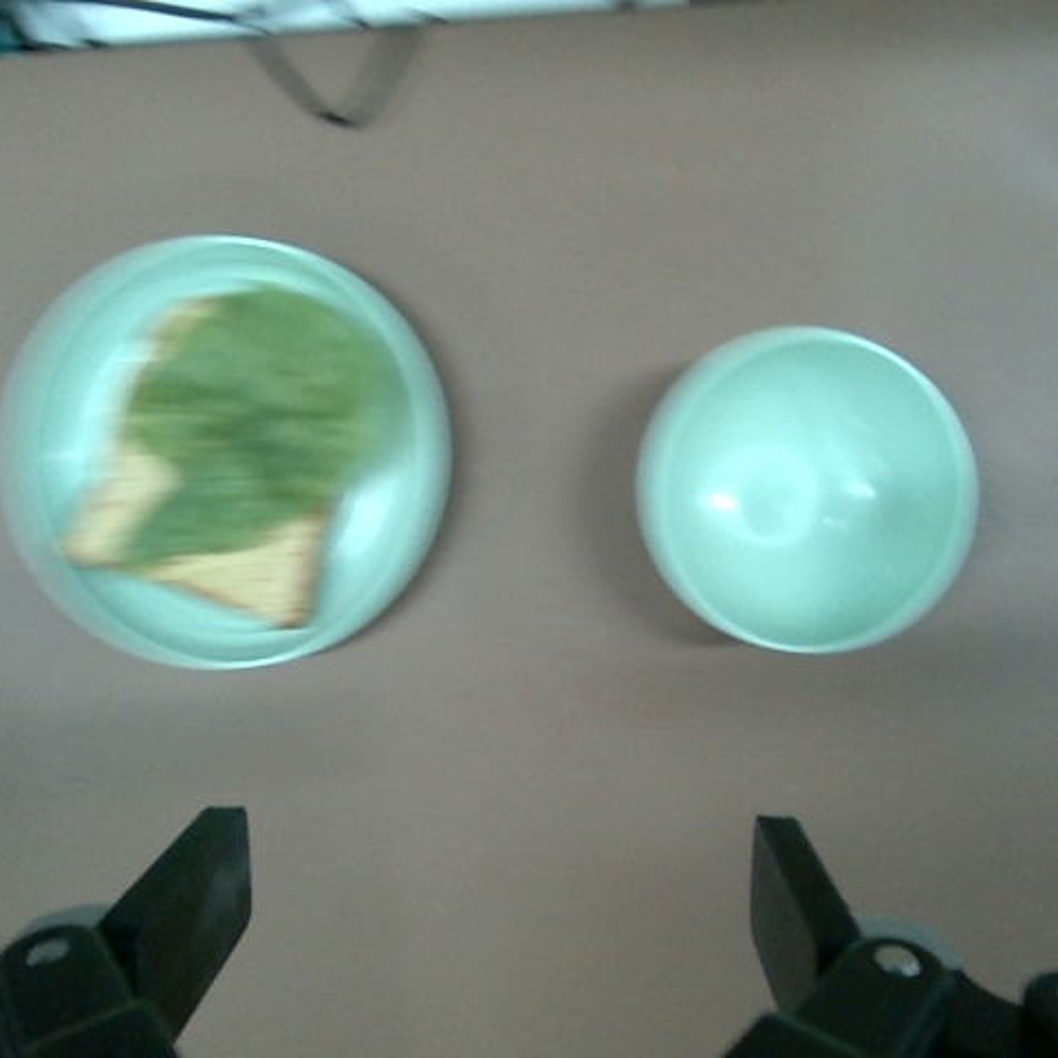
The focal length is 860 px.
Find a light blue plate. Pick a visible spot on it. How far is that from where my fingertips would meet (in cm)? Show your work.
Where the fingertips would meet: at (502, 861), depth ≈ 16.4 cm
Light blue plate: at (67, 395), depth ≈ 40.5 cm
Forward = object depth - fingertip depth = 40.5 - 16.4 = 24.1 cm
Right of the fingertips ≈ -22.3 cm
Down from the fingertips ≈ -13.0 cm
Straight-line distance = √(forward² + right² + down²) = √(24.1² + (-22.3)² + (-13.0)²) = 35.3 cm
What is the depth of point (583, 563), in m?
0.413
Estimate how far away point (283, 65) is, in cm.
41.2
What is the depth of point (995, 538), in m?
0.409
